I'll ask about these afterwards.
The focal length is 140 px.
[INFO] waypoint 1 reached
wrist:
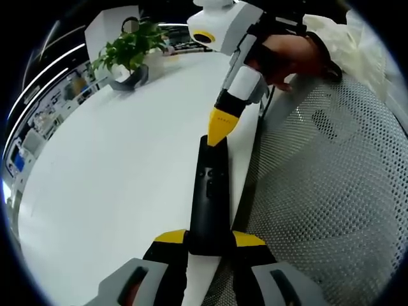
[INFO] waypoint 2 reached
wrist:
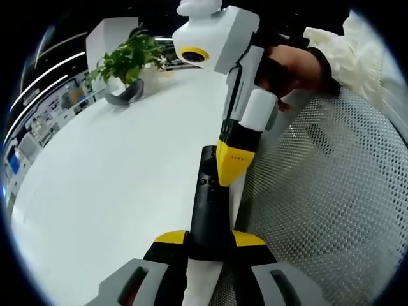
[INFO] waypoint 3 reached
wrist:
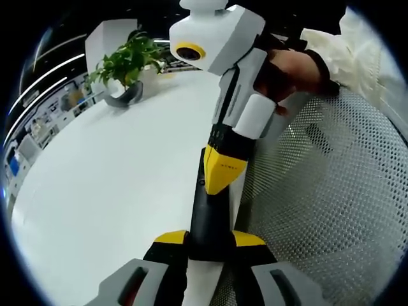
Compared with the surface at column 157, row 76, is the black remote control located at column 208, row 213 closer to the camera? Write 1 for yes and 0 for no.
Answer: 1
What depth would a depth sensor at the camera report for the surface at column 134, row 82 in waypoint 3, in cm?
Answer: 41.5 centimeters
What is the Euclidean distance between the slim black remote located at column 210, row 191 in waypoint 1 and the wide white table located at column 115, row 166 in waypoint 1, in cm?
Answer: 16.6 centimeters
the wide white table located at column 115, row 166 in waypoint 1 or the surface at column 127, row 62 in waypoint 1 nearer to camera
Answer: the wide white table located at column 115, row 166 in waypoint 1
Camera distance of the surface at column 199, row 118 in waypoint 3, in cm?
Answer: 29.3 centimeters
